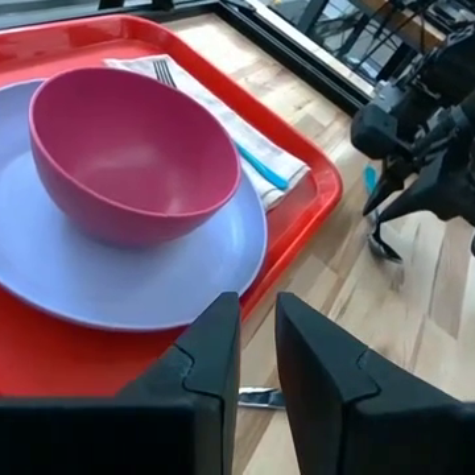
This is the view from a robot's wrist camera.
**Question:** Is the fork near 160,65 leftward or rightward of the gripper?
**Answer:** Left.

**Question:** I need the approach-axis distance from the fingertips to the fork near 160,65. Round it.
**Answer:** 43 centimetres.

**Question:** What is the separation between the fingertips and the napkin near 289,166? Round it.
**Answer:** 40 centimetres.

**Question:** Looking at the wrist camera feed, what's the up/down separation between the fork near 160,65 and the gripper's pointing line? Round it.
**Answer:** Up 8 centimetres.

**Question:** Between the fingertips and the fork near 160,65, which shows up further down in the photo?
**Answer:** The fingertips.

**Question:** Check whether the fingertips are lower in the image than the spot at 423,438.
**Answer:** No.

